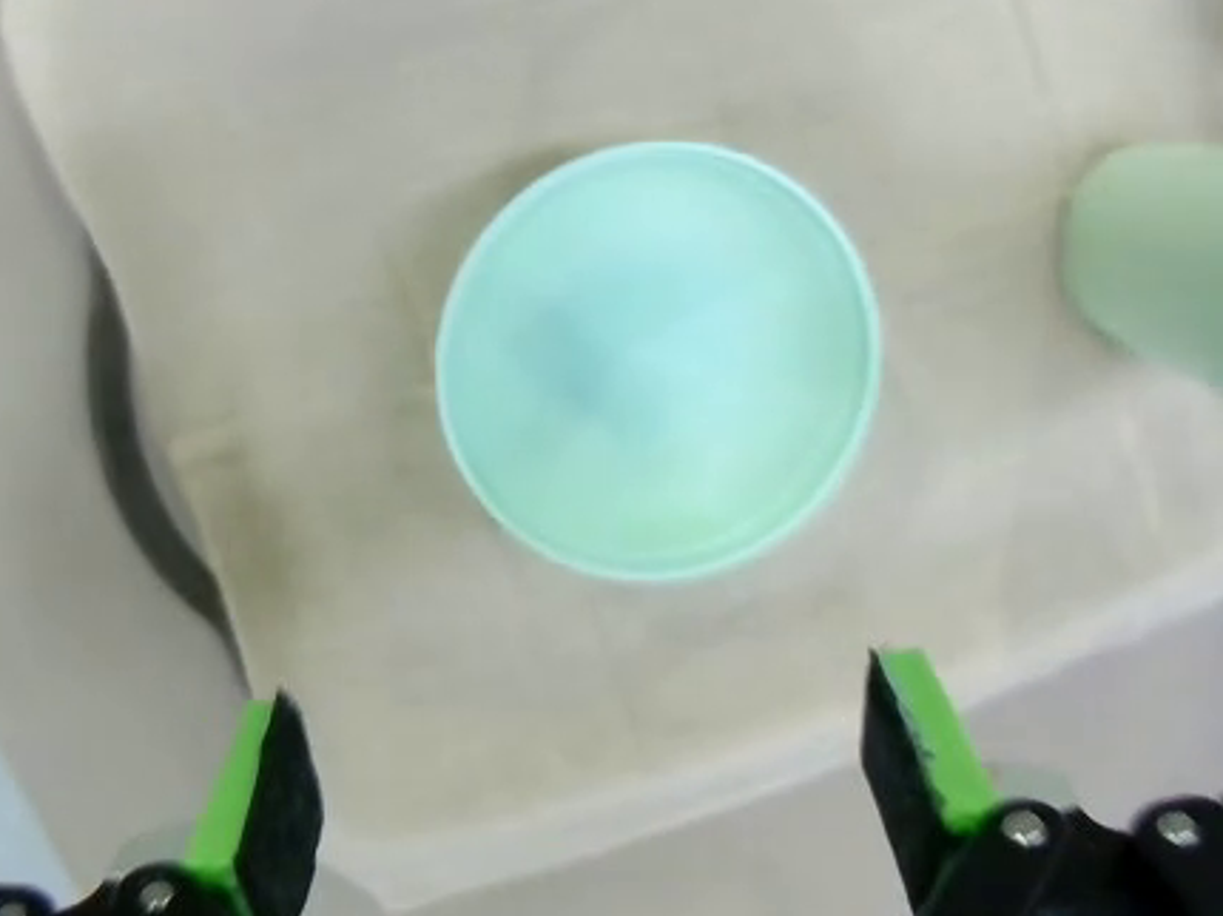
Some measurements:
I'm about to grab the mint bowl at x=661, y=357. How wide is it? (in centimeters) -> 11.8 centimeters
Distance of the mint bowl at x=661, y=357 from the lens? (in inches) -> 11.7 inches
